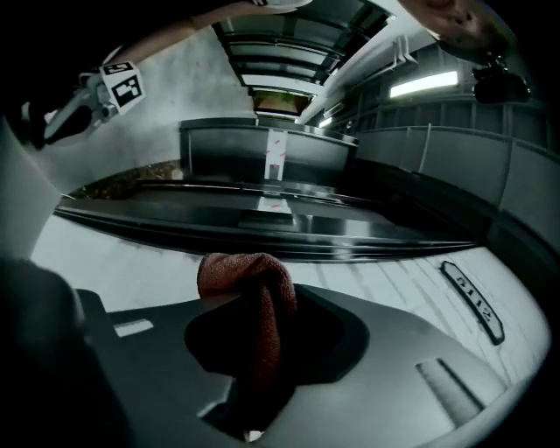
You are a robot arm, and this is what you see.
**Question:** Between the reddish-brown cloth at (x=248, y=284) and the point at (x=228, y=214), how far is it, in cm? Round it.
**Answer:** 16cm

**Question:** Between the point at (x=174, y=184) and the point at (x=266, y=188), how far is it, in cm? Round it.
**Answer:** 88cm

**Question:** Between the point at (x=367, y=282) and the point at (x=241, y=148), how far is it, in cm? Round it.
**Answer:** 196cm

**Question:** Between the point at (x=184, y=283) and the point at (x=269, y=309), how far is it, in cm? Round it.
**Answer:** 13cm

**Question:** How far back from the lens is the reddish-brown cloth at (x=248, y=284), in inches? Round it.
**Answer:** 4in

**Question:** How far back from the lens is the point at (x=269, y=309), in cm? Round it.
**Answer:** 8cm

